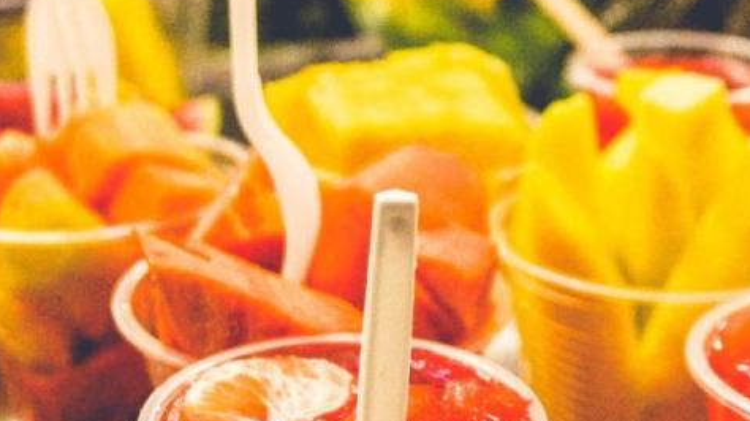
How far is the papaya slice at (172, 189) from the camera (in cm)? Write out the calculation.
Opposite edges: (112, 195), (224, 188)
Physical size ≈ 3.1 cm
Size in the image = √((224 − 112)² + (195 − 188)²) = 112 px
Focal length ≈ 2300 px
Distance = focal length × physical size ÷ size in the image = 2300 × 3.1 ÷ 112 = 63.7 cm
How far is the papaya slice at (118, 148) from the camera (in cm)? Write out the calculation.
Opposite edges: (57, 175), (176, 121)
Physical size ≈ 3.6 cm
Size in the image = √((176 − 57)² + (175 − 121)²) = 131 px
Distance = focal length × physical size ÷ size in the image = 2300 × 3.6 ÷ 131 = 63.2 cm
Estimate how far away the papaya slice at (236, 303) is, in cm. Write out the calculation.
Opposite edges: (141, 251), (360, 324)
Physical size ≈ 5.7 cm
Size in the image = √((360 − 141)² + (324 − 251)²) = 231 px
Distance = focal length × physical size ÷ size in the image = 2300 × 5.7 ÷ 231 = 56.8 cm
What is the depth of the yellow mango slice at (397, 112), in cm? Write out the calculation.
Opposite edges: (268, 107), (529, 113)
Physical size ≈ 7.6 cm
Size in the image = √((529 − 268)² + (113 − 107)²) = 261 px
Distance = focal length × physical size ÷ size in the image = 2300 × 7.6 ÷ 261 = 67.0 cm
